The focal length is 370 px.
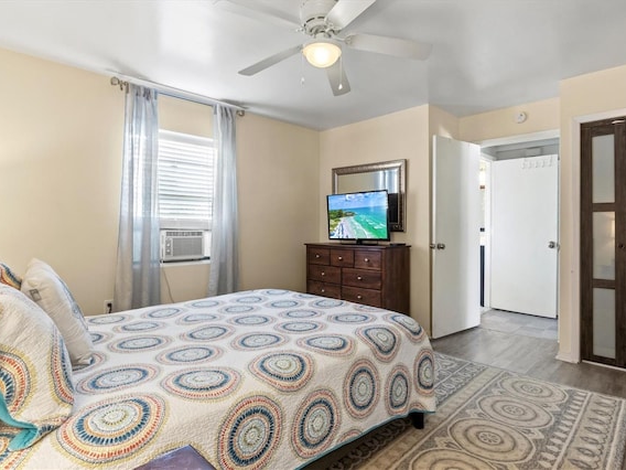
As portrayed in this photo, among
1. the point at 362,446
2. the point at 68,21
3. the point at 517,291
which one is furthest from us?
the point at 517,291

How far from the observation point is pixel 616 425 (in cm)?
207

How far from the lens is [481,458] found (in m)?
1.81

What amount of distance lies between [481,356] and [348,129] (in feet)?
9.79

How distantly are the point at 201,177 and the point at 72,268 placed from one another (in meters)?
1.44

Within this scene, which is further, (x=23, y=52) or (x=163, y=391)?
(x=23, y=52)

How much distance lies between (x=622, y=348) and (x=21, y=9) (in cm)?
492

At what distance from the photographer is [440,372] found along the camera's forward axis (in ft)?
9.56

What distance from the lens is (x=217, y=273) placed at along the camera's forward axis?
381 centimetres

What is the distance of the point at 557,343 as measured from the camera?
364 cm

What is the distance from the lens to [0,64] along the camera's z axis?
273 centimetres

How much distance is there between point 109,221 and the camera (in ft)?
10.6

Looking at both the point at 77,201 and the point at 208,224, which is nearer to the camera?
the point at 77,201

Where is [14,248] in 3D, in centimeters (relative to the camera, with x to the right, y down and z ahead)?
(-223, 10, 280)

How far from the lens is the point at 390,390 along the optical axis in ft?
6.10

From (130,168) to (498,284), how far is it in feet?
16.0

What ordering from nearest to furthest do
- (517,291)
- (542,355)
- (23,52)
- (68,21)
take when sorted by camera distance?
(68,21) < (23,52) < (542,355) < (517,291)

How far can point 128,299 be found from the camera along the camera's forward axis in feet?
10.6

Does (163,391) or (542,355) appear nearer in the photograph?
(163,391)

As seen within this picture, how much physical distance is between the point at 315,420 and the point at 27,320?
41.7 inches

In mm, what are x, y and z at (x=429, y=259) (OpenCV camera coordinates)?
(1250, 267, 3881)

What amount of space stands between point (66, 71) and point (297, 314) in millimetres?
2717

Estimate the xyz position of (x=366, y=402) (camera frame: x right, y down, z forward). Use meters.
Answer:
(0.25, 0.79, 1.72)
